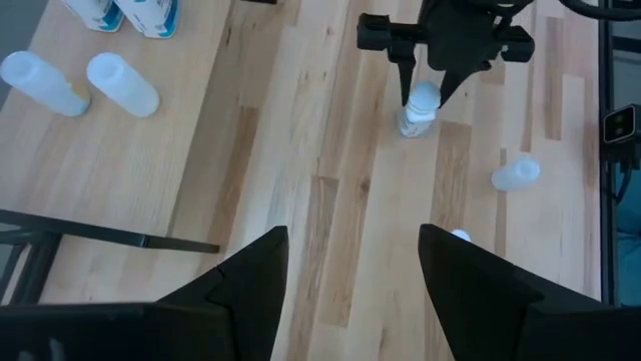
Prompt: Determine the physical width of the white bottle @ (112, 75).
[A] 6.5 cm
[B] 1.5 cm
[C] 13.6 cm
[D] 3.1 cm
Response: D

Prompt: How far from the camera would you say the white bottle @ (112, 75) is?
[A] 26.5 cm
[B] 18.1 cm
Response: A

